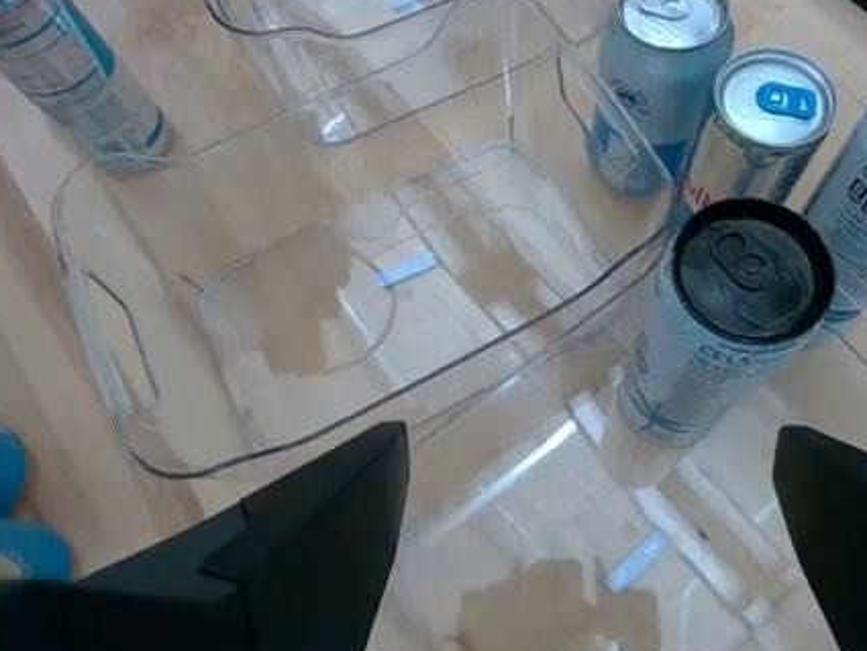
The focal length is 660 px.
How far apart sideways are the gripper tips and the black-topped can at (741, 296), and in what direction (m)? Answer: 0.059 meters right
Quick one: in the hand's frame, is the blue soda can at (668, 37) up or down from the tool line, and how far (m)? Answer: 0.076 meters up
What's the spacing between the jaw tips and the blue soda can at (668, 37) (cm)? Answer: 25.5 centimeters
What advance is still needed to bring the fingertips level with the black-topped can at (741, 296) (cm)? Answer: 11.4 centimeters
